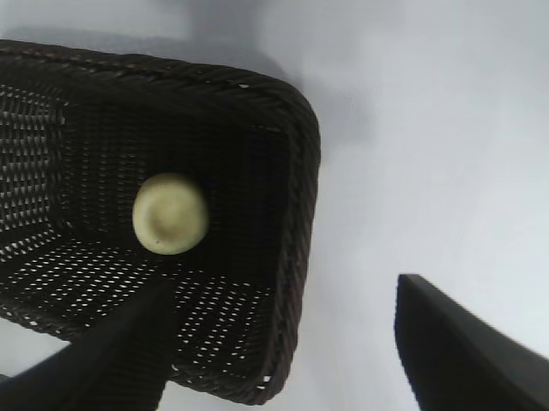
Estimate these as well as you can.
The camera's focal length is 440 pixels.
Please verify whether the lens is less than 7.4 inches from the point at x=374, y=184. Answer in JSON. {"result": false}
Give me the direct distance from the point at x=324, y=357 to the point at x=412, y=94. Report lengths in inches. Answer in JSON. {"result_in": 7.9}
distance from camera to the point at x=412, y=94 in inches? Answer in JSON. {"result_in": 11.7}
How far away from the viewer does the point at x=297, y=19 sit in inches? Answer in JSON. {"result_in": 12.5}
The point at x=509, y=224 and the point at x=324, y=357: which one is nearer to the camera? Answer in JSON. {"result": "point at x=509, y=224"}
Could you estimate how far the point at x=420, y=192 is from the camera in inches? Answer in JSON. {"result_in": 11.8}
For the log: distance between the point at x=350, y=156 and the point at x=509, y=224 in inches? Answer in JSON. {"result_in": 4.4}
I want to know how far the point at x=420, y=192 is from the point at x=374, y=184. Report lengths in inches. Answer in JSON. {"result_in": 1.2}
